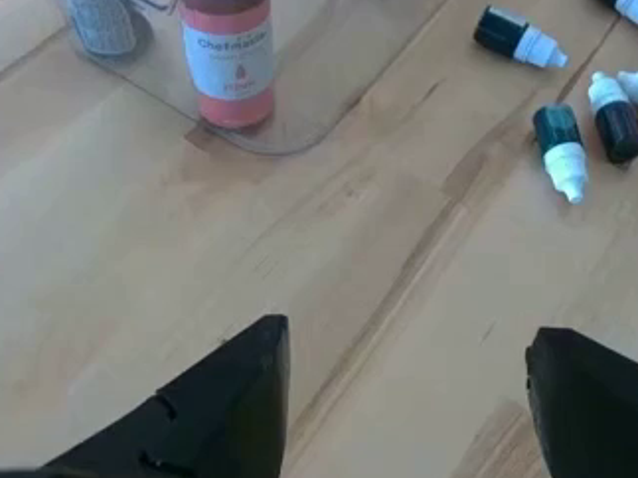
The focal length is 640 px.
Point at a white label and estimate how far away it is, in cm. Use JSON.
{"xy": [230, 58], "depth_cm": 25.1}
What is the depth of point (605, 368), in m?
0.085
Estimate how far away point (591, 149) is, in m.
0.305
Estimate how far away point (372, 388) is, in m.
0.240
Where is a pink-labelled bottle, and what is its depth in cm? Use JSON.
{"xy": [226, 10], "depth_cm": 23.0}
